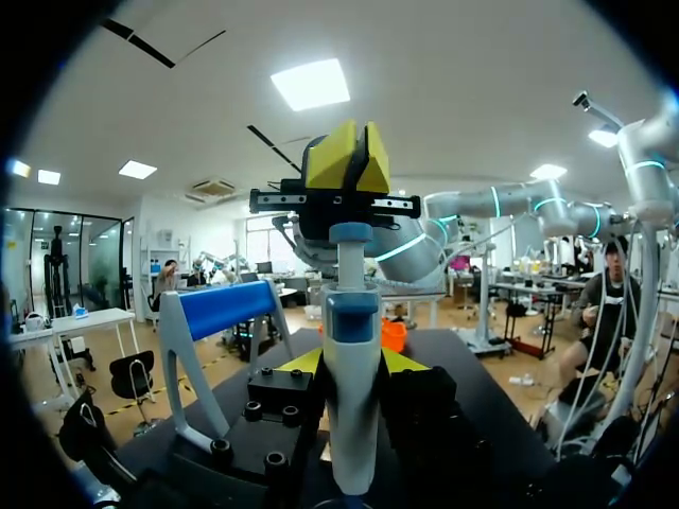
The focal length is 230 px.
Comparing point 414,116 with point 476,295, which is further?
point 476,295

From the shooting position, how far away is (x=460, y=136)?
92.96 inches

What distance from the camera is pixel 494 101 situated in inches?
58.67

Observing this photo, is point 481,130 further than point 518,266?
No

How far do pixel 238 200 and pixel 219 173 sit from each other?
4.324ft

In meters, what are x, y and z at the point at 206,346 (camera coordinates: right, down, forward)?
(-1.932, 1.092, 2.446)

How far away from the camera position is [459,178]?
3785 mm

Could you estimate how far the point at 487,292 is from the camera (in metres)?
2.331

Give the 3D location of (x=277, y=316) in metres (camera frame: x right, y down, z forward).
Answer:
(-0.165, 0.117, 0.487)

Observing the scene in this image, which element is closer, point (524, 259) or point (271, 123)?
point (271, 123)

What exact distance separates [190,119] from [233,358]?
8.988ft

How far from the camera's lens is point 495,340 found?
208.9cm

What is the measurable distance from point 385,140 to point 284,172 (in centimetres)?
179.6

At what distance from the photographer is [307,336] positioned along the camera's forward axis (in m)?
0.898

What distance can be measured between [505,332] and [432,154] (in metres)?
2.726

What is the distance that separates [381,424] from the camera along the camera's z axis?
35.5 cm

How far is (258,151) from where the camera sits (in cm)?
263.7

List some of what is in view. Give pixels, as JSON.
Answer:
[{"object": "pipette", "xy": [352, 319]}]
